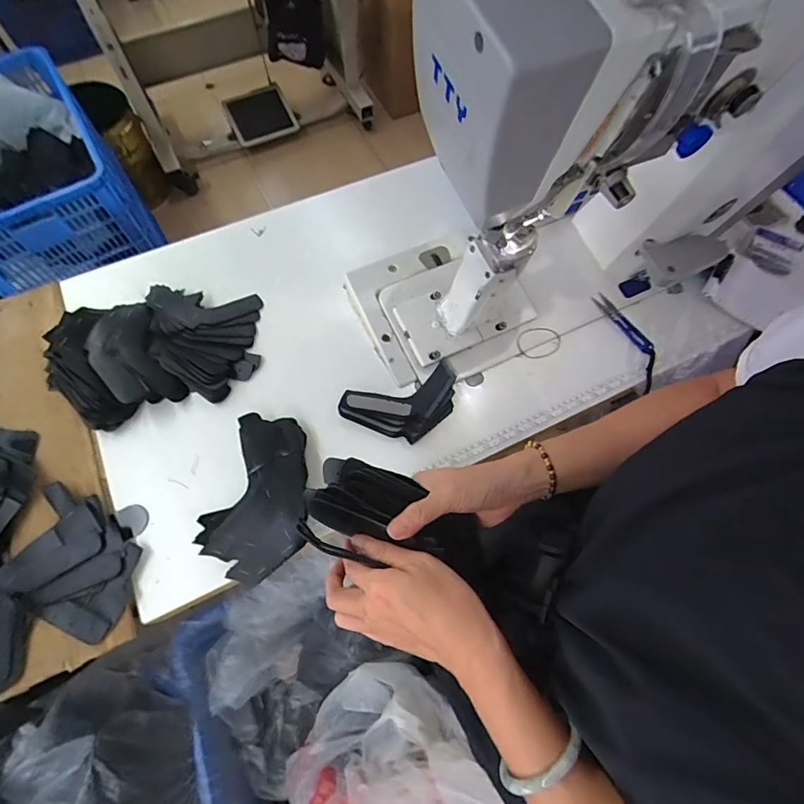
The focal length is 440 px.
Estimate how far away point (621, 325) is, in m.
0.686
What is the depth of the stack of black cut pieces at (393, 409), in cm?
61.4
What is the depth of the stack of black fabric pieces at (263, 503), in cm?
55.2
